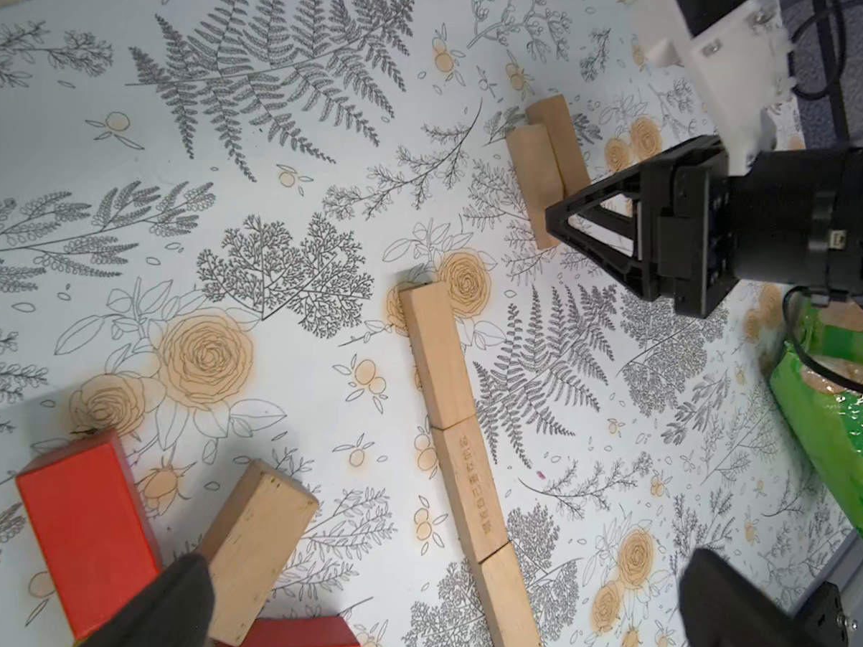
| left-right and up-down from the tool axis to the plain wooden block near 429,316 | Left: 0.5 centimetres and down: 4.0 centimetres. |
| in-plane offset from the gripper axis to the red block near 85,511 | Left: 12.7 centimetres and down: 5.3 centimetres. |
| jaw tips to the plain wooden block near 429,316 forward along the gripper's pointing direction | 17.2 centimetres. |
